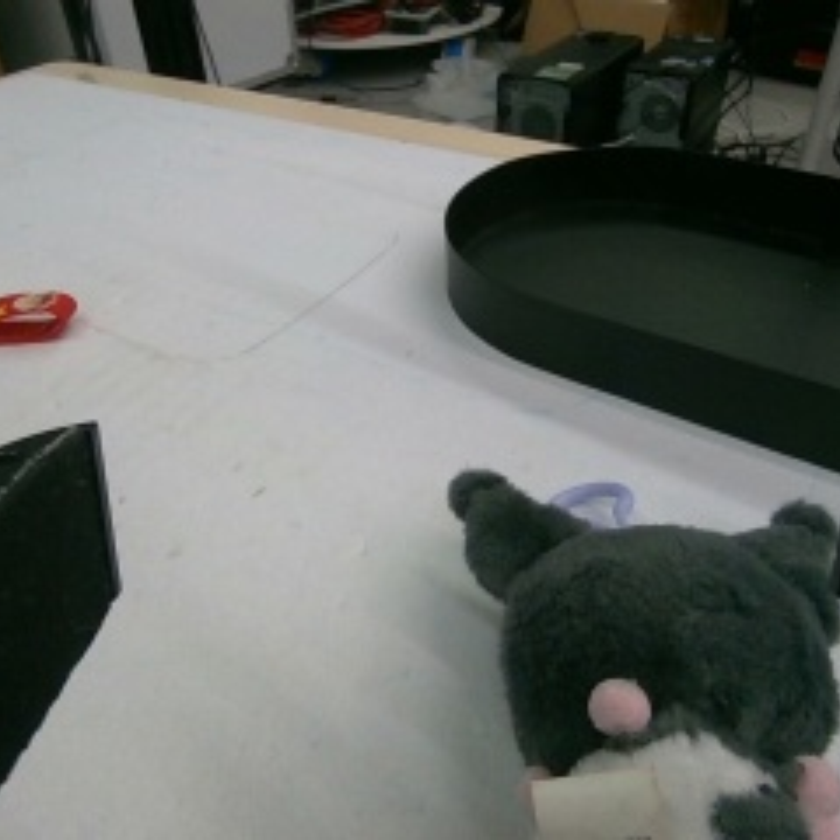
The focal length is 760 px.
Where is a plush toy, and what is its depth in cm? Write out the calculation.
Location: (673, 621)
Edge pixels: (502, 654), (827, 654)
Span in pixels = 827 - 502 = 325 px
Physical span ≈ 6.0 cm
Distance = focal length × physical span / span in pixels = 760 × 6.0 / 325 = 14.0 cm
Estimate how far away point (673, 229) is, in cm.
36.2
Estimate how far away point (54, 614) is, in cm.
7.9
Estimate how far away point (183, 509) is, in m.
0.239
